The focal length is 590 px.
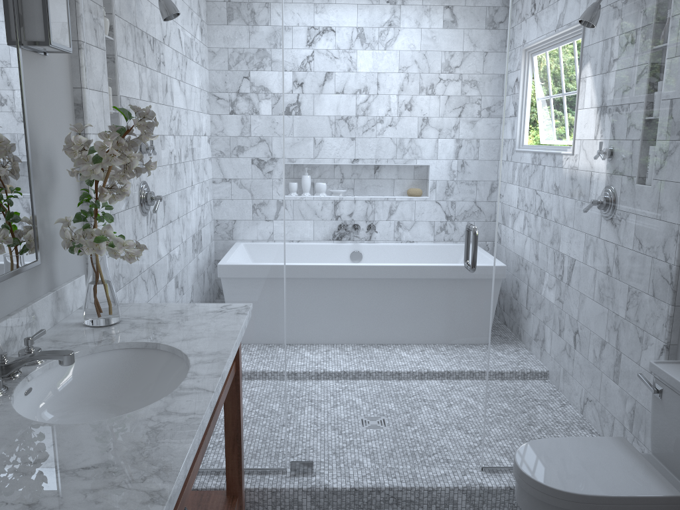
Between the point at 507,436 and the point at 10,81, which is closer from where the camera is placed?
the point at 10,81

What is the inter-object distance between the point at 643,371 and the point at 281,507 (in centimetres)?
341

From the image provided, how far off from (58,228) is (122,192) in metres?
0.30

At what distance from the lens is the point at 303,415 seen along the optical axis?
4.48m

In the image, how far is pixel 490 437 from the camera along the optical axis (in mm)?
4392

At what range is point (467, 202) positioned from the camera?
250 inches

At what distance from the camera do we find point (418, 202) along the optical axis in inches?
248

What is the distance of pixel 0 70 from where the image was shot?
1599 mm

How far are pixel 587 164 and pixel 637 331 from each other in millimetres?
1596

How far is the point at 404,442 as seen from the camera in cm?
421

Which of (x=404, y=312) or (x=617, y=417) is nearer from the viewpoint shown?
(x=617, y=417)

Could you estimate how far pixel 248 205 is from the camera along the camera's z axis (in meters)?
6.39

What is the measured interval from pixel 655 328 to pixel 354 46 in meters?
4.33

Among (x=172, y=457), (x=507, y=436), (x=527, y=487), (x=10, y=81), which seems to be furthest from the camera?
(x=507, y=436)

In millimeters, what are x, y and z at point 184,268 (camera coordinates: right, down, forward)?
(-1458, 127, 5512)

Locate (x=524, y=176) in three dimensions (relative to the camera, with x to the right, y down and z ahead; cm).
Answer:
(189, -80, 601)

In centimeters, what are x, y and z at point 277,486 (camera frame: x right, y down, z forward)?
(-25, 94, 238)

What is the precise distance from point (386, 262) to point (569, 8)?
3.23 metres

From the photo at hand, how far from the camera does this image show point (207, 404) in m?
1.38

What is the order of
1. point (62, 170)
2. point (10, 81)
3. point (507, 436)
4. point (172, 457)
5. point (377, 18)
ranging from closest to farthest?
point (172, 457) < point (10, 81) < point (62, 170) < point (507, 436) < point (377, 18)

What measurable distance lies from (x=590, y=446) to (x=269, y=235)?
4639 mm

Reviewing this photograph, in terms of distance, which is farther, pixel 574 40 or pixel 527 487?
pixel 574 40

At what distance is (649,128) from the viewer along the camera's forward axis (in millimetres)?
5148
